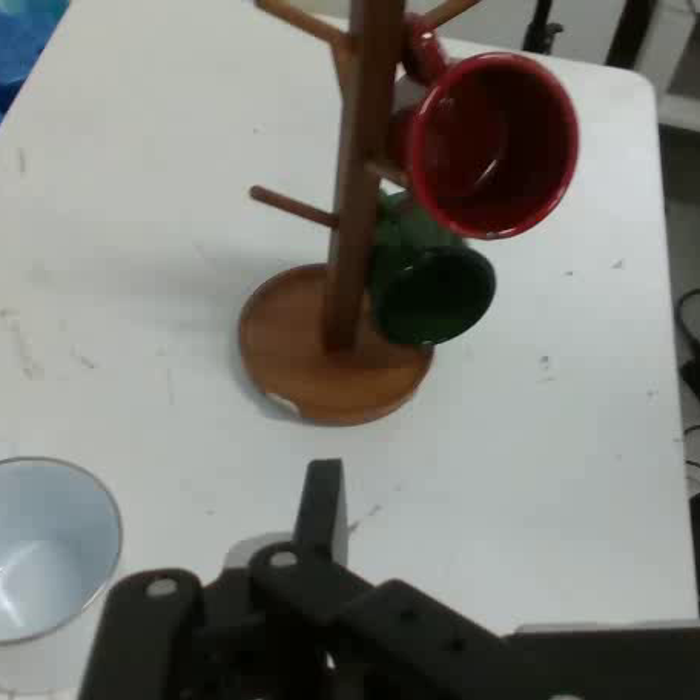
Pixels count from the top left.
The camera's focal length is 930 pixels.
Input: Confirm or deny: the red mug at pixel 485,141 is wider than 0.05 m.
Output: yes
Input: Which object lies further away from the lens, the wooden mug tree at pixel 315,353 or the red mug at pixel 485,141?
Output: Between the wooden mug tree at pixel 315,353 and the red mug at pixel 485,141, the one lying at greater depth is the wooden mug tree.
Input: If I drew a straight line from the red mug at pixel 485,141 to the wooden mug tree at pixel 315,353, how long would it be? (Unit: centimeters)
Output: Taking depth into account, the red mug at pixel 485,141 and the wooden mug tree at pixel 315,353 are 20.1 cm apart.
